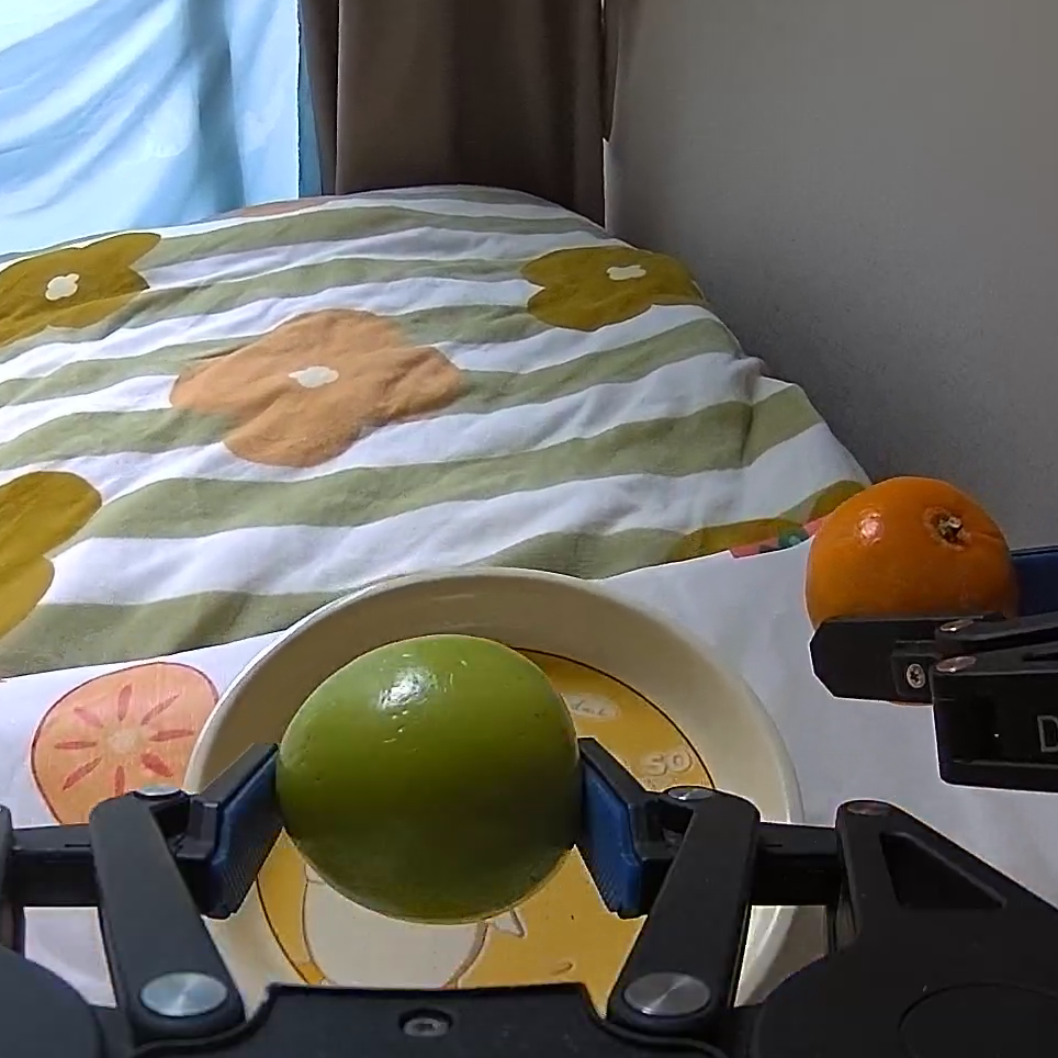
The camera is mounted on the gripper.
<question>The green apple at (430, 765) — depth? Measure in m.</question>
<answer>Approximately 0.120 m</answer>
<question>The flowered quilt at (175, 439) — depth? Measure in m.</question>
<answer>Approximately 0.752 m</answer>
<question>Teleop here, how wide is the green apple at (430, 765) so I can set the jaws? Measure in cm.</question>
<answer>Approximately 4.8 cm</answer>
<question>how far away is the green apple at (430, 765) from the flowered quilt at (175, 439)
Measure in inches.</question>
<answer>Approximately 27.4 in</answer>
